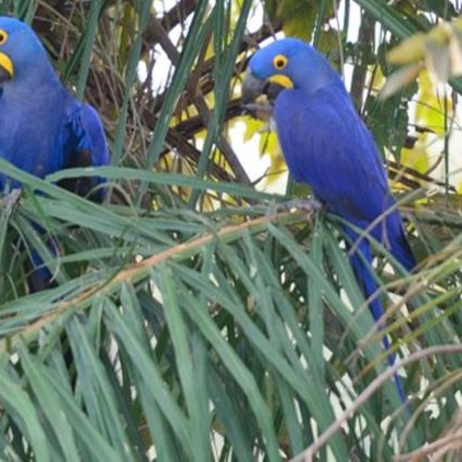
Query: Give me the range from the camera to the blue macaw @ x=331, y=154.
Result: 468 cm
